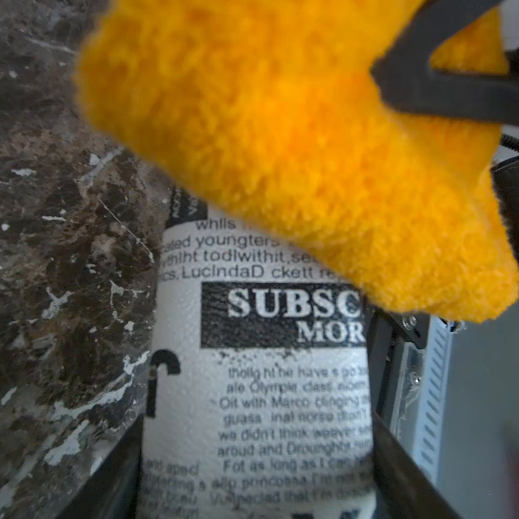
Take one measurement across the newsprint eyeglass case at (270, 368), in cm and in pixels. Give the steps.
Actual size ≈ 5.6 cm
Edges: (149, 358), (367, 376)
Apparent size = sqrt((367 - 149)^2 + (376 - 358)^2) = 219 px
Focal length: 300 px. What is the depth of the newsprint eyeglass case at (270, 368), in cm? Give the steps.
Depth = focal length * actual size / apparent size = 300 * 5.6 / 219 = 7.7 cm
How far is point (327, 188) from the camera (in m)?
0.057
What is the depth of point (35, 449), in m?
0.132
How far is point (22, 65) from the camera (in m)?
0.174
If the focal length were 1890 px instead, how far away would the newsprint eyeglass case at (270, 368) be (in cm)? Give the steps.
Depth = focal length * actual size / apparent size = 1890 * 5.6 / 219 = 48.3 cm
